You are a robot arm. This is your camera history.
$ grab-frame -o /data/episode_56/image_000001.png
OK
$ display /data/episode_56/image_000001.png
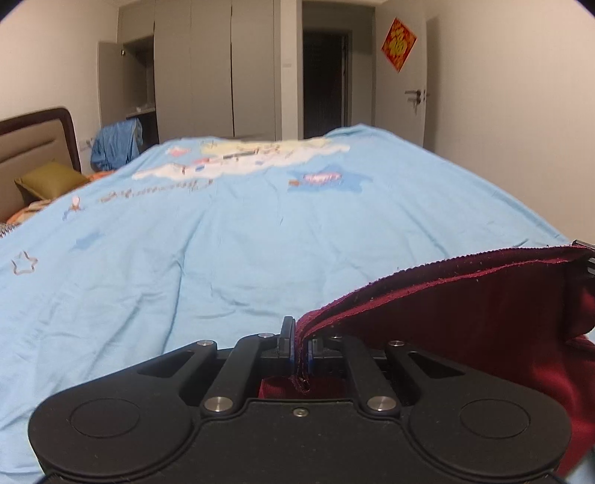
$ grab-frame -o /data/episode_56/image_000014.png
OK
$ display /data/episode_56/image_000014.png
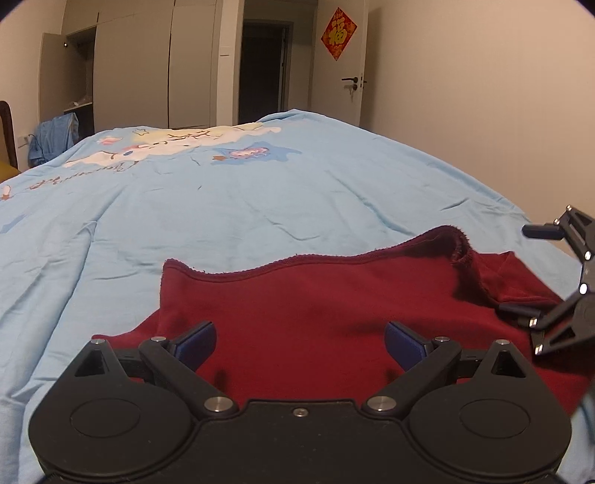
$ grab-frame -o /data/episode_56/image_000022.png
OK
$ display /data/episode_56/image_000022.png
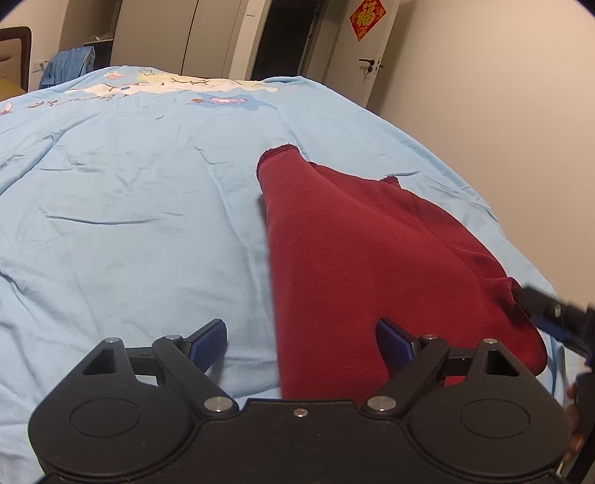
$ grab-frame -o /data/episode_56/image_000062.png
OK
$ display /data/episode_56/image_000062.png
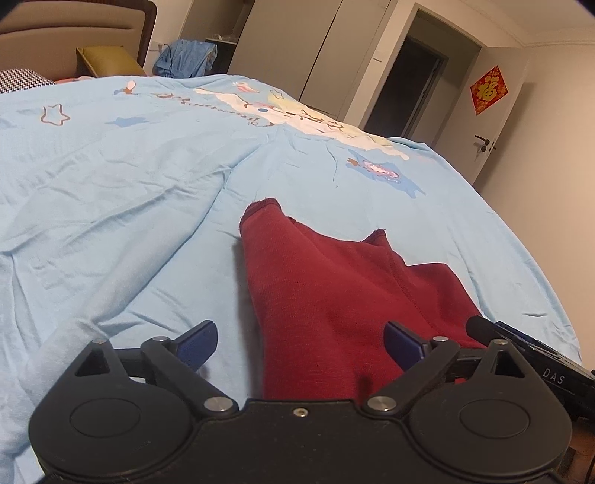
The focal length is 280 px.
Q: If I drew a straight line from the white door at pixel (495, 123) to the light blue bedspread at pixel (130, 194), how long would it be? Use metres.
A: Roughly 2.45m.
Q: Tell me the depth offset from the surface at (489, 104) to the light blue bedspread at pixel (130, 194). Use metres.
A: Roughly -1.47m.
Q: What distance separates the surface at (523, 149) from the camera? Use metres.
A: Roughly 1.69m.
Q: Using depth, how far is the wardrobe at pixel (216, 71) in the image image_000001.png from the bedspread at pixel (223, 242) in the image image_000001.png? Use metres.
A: Roughly 2.55m.
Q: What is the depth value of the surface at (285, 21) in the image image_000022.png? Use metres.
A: Roughly 2.96m.
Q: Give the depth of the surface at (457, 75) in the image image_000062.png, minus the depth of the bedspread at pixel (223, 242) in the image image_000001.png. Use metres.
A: 2.25m.
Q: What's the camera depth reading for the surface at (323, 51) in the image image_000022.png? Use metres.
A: Roughly 3.05m.
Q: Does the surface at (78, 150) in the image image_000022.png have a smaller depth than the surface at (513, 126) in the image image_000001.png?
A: Yes.
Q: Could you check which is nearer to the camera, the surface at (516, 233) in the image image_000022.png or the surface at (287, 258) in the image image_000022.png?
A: The surface at (287, 258) in the image image_000022.png.
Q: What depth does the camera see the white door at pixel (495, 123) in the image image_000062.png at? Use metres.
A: Roughly 1.65m.
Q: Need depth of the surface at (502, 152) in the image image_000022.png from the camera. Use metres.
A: Roughly 1.23m.
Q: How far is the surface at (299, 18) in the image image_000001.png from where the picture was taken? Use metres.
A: Roughly 2.00m.
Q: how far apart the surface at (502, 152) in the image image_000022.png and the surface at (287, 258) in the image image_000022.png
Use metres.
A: Roughly 1.71m.
